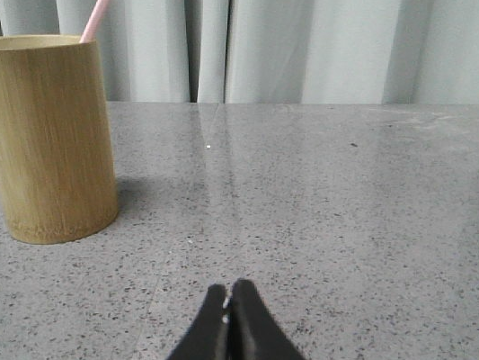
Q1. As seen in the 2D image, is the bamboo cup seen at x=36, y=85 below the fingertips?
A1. no

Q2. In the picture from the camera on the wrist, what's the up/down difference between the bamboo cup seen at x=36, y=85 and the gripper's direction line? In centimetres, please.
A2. up by 3.9

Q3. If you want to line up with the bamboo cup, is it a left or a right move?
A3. left

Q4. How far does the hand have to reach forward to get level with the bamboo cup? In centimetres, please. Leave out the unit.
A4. 16.4

